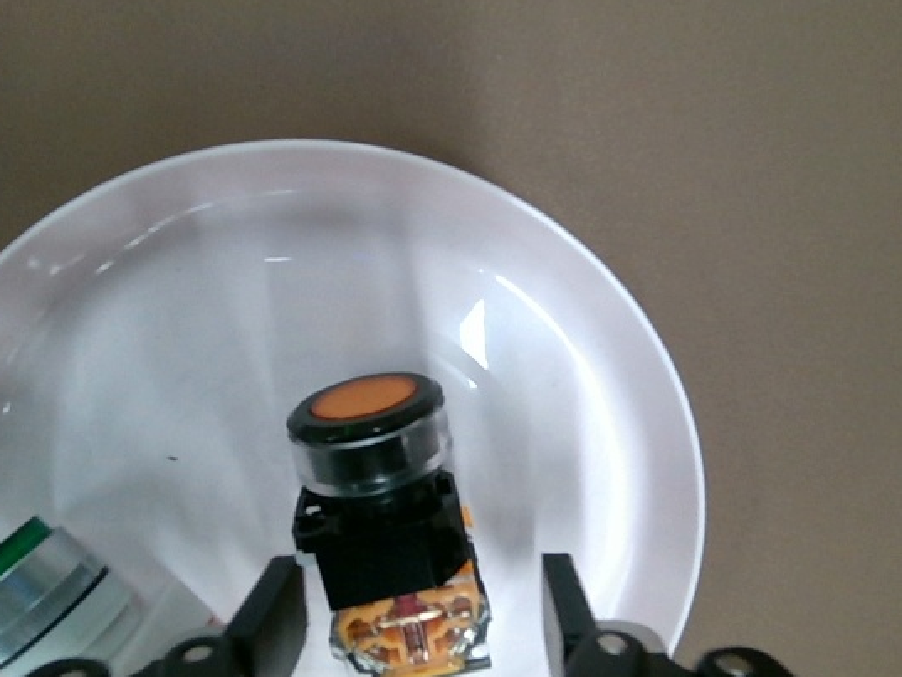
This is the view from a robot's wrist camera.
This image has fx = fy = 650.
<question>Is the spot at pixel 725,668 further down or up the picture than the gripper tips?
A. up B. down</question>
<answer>B</answer>
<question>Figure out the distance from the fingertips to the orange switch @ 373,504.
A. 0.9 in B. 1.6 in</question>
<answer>B</answer>
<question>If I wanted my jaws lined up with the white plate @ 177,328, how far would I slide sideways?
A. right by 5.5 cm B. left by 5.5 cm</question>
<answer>B</answer>
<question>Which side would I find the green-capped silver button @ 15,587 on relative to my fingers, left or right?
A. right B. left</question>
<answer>B</answer>
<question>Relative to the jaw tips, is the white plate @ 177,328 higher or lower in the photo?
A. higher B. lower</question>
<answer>A</answer>
